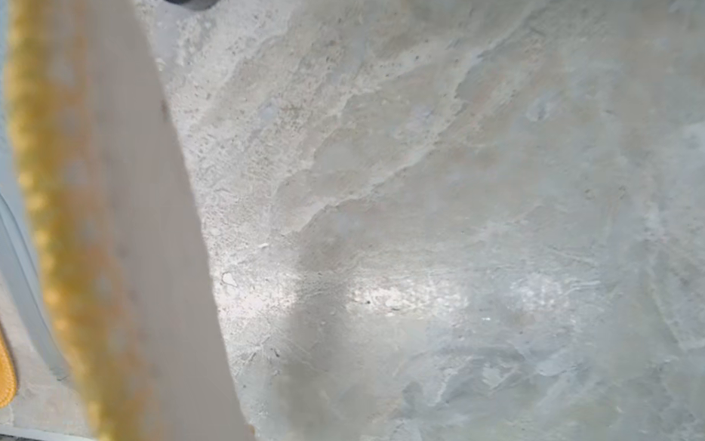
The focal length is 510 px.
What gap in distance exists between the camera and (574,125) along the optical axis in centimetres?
20.3

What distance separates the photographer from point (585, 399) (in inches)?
9.17

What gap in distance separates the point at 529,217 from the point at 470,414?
86 millimetres

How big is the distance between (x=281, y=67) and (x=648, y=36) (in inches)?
4.62

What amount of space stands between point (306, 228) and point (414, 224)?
0.04 metres

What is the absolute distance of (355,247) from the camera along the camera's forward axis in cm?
22.5

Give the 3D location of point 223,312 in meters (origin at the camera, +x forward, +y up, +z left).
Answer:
(0.240, -0.042, 0.064)

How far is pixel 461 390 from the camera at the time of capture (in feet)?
0.78

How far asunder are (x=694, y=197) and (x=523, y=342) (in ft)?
0.23

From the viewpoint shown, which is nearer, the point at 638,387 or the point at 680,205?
the point at 680,205

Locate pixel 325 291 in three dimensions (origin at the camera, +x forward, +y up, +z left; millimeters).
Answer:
(232, -31, 14)

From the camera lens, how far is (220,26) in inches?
8.03

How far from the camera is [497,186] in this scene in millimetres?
212

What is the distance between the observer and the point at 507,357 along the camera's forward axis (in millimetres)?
231

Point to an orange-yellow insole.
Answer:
[127,242]

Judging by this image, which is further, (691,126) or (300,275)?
(300,275)

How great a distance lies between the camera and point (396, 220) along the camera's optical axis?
0.22 metres
